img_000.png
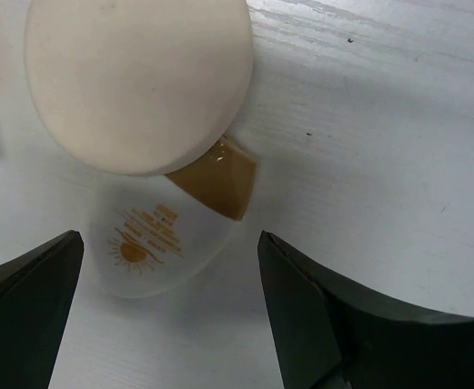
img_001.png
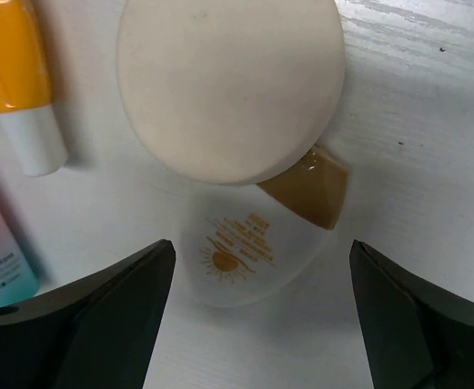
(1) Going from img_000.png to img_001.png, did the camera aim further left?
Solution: yes
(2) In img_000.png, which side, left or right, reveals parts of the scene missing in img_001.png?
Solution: right
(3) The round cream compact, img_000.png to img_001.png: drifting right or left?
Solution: right
